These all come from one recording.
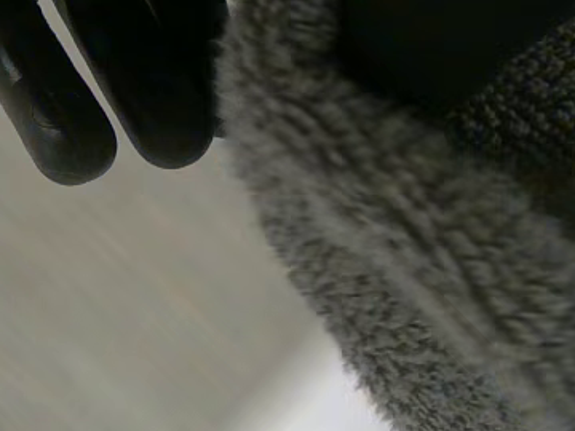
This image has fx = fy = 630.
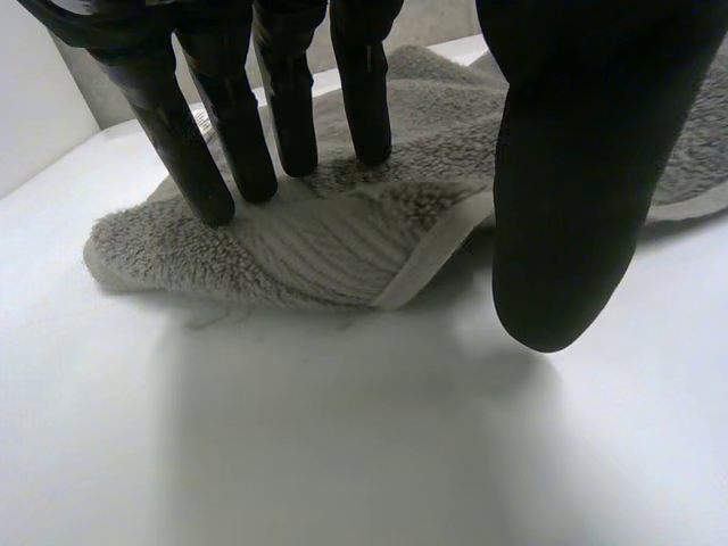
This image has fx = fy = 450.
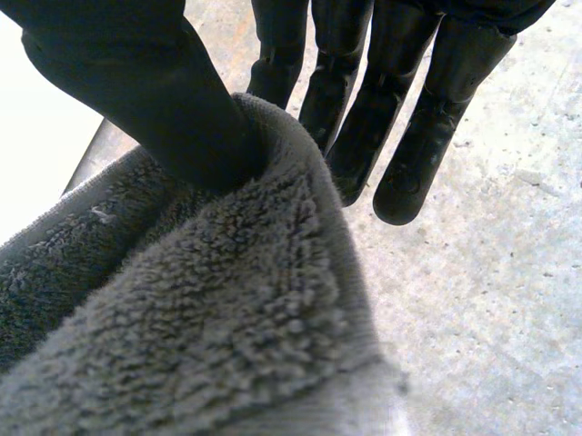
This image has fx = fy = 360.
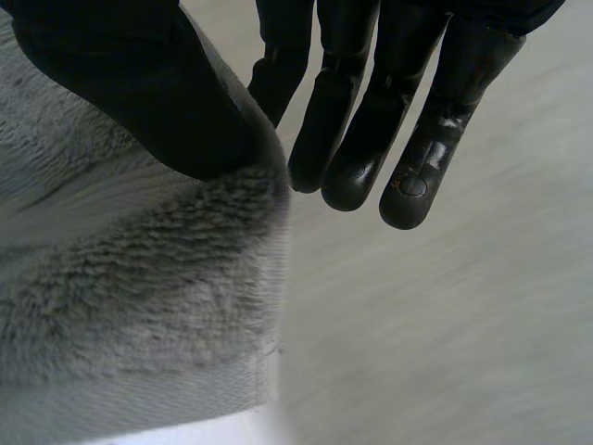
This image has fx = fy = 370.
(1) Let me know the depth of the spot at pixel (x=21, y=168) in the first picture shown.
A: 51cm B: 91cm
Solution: A: 51cm
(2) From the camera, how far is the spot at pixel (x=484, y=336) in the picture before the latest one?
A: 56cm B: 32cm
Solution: A: 56cm
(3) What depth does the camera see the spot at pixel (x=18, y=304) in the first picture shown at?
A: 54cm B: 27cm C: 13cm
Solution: A: 54cm
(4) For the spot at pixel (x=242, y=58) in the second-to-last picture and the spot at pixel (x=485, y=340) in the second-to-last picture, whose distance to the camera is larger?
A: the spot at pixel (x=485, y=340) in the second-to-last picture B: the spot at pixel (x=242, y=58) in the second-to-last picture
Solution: B: the spot at pixel (x=242, y=58) in the second-to-last picture
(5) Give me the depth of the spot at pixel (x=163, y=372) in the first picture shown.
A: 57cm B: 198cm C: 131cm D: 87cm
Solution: A: 57cm
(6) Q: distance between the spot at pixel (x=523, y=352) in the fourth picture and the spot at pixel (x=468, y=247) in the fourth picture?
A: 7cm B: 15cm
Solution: B: 15cm
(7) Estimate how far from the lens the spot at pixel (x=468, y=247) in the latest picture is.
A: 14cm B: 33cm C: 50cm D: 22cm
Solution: C: 50cm
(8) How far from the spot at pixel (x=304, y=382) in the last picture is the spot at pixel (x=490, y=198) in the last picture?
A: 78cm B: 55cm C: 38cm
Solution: C: 38cm
